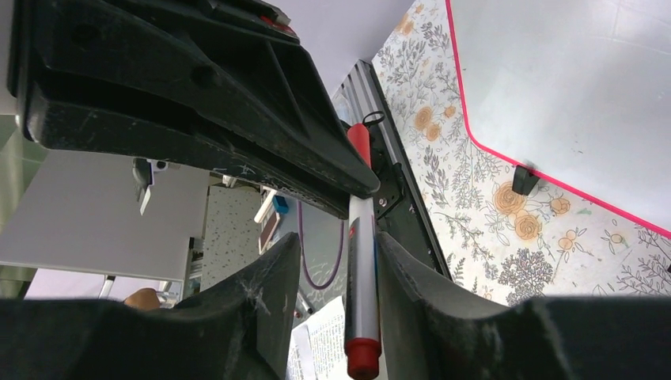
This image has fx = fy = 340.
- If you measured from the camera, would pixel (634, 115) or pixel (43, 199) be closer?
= pixel (634, 115)
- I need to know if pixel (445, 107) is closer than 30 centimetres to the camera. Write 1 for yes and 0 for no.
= 0
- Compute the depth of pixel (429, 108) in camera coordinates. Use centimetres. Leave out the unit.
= 55.2
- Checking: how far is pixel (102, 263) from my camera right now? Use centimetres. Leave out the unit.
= 203.9
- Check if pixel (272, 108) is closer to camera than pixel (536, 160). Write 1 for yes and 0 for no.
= 1
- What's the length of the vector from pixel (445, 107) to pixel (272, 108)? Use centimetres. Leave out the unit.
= 43.4
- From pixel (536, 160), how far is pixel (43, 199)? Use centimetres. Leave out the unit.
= 260.0
